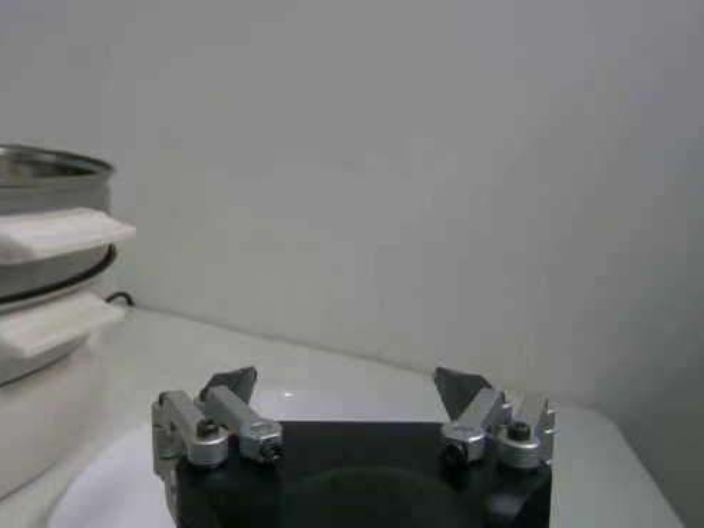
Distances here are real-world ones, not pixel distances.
point-to-point distance the spot at pixel <115, 238>–the spot at pixel <125, 442>:
0.16 m
the spot at pixel <115, 238> vs the spot at pixel <228, 59> closest:
the spot at pixel <115, 238>
less depth (the spot at pixel <125, 442> vs the spot at pixel <493, 207>):
the spot at pixel <125, 442>
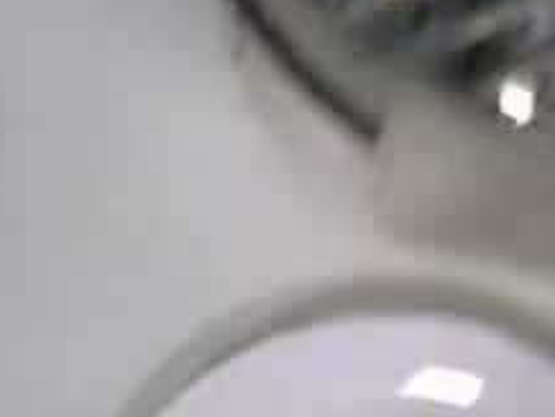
point-to-point distance the spot at pixel <85, 223>–the spot at pixel <551, 80>:
0.25 m
the spot at pixel <24, 111> vs the spot at pixel <551, 80> closest:
the spot at pixel <551, 80>
less depth (the spot at pixel <453, 16> vs the spot at pixel <49, 195>):
the spot at pixel <453, 16>
